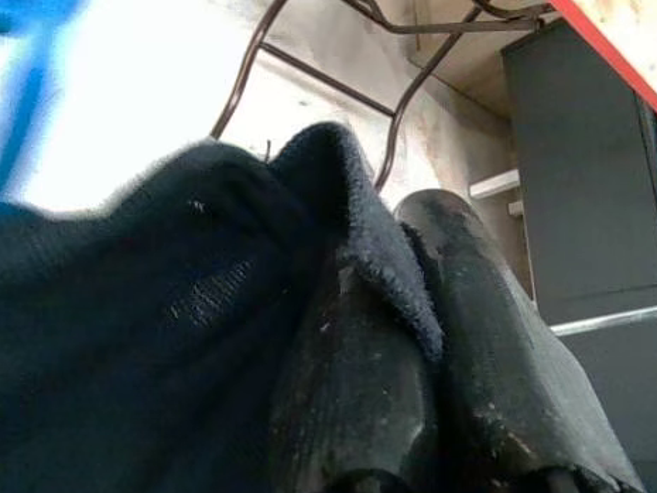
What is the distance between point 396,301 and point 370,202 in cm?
1.9

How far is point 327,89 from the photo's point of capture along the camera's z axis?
1300 millimetres

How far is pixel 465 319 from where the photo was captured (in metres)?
0.061

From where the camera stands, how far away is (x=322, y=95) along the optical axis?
1.285 m

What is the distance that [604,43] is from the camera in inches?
27.19

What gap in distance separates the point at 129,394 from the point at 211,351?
0.045ft

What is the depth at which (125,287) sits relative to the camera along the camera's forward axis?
8.4cm

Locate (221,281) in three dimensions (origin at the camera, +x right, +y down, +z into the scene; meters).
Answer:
(-0.017, 0.006, 0.090)

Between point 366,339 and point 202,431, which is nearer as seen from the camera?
point 366,339

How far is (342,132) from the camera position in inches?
3.44

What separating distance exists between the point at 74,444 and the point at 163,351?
0.059 ft

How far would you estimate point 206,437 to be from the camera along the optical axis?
0.088 m

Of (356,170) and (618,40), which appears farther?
(618,40)

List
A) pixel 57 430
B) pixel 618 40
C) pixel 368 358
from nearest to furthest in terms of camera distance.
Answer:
pixel 368 358 → pixel 57 430 → pixel 618 40

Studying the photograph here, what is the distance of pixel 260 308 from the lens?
92 mm

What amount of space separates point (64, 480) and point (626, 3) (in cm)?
88.4

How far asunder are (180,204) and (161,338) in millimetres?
21

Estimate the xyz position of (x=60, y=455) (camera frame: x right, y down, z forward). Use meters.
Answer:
(-0.038, 0.030, 0.080)

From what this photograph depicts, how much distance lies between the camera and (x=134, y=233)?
82 mm

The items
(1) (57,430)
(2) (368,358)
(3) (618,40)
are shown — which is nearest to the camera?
(2) (368,358)

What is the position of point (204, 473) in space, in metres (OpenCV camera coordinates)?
(-0.019, 0.035, 0.087)

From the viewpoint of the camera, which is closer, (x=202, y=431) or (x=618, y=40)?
(x=202, y=431)

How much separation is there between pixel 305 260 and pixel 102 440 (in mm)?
40
